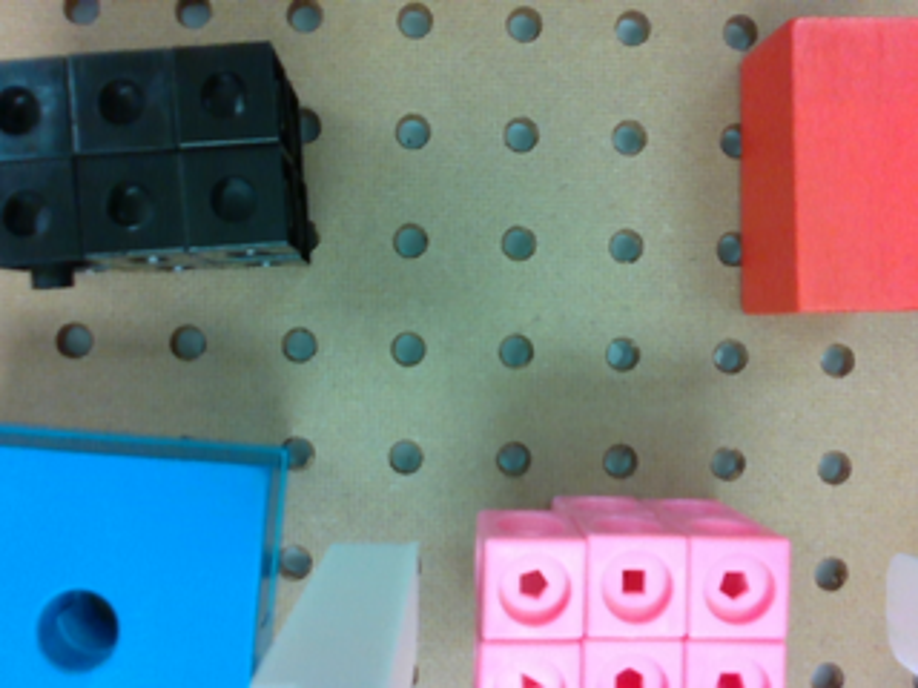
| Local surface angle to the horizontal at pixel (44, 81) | 2° |
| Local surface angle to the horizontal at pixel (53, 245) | 3° |
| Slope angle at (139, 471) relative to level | 2° |
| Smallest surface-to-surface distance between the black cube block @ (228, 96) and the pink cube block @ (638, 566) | 9.4 cm |
